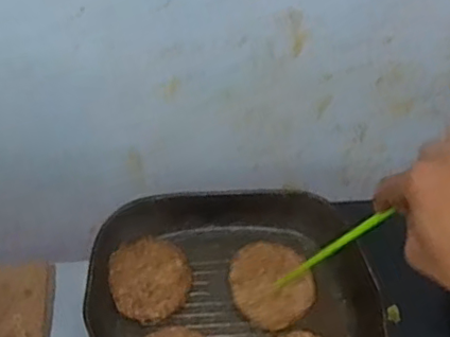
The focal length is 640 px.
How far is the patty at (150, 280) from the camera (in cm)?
57.9
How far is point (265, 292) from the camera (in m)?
0.57
